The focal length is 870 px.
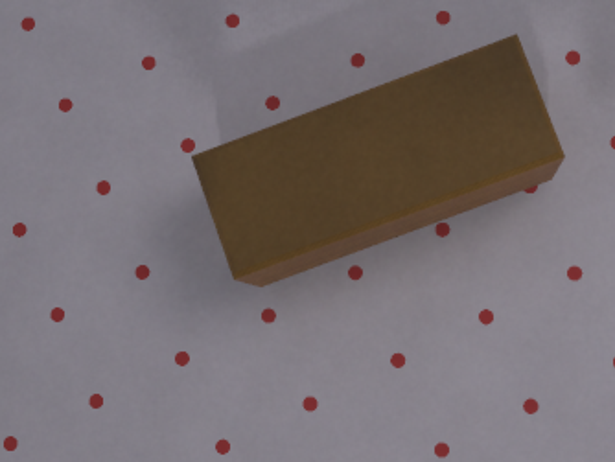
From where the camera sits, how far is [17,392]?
0.778ft

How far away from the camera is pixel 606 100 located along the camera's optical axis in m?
0.220

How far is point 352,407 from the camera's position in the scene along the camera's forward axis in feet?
0.727

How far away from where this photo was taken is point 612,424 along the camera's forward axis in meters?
0.210

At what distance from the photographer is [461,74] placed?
0.196m

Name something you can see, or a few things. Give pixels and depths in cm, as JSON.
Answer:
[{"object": "block", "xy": [380, 164], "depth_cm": 19.7}]

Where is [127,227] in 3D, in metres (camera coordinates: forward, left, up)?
(0.238, 0.047, 0.001)

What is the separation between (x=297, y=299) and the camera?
0.747 feet

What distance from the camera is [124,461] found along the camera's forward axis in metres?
0.230

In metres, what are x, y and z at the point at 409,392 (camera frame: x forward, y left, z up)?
(0.220, -0.026, -0.041)

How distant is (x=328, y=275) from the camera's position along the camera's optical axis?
0.227 m
